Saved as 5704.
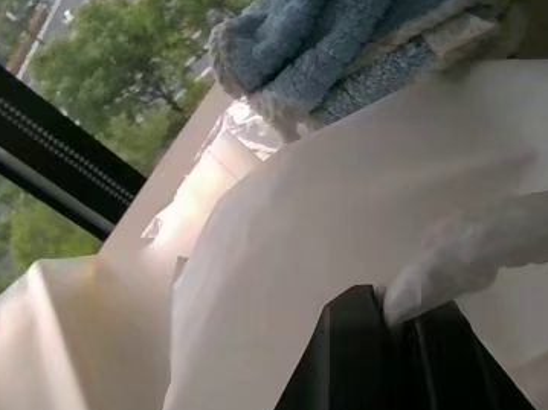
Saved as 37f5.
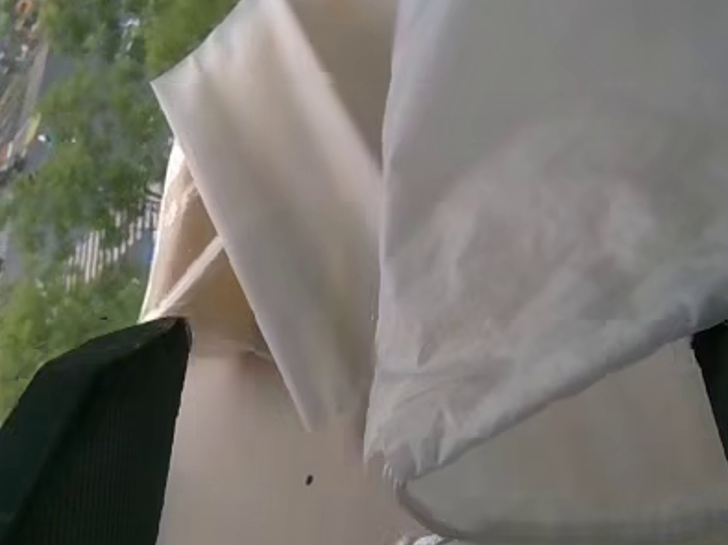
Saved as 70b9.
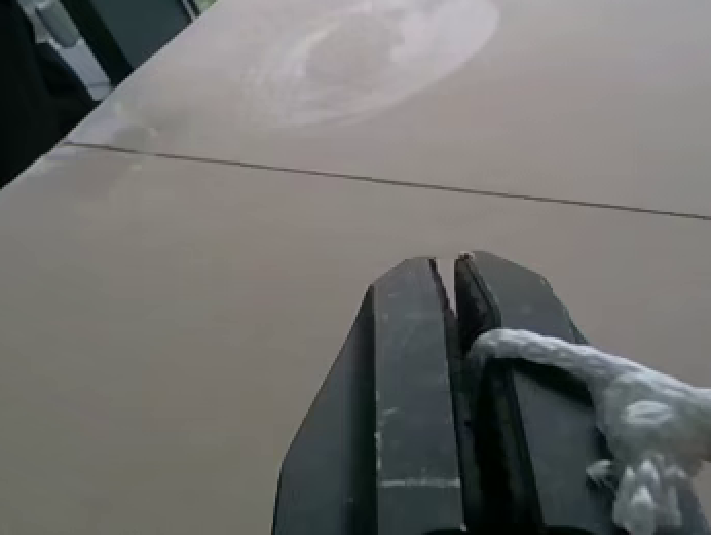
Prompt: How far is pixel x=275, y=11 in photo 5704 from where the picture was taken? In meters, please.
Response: 0.304 metres

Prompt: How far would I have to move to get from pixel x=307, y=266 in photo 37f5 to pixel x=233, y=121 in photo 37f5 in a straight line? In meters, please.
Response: 0.068 metres

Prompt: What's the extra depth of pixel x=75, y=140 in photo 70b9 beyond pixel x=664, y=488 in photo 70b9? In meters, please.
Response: 0.410 metres

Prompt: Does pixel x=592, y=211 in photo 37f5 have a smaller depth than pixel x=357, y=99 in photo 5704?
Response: yep

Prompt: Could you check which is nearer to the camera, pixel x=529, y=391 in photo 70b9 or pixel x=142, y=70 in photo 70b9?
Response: pixel x=529, y=391 in photo 70b9

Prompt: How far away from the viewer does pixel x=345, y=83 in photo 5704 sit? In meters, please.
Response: 0.288 metres

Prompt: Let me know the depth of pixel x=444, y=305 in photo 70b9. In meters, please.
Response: 0.082 metres

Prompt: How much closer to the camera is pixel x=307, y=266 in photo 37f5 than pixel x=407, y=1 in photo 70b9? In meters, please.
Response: 0.154 metres

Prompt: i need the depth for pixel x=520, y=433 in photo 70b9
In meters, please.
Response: 0.064 metres

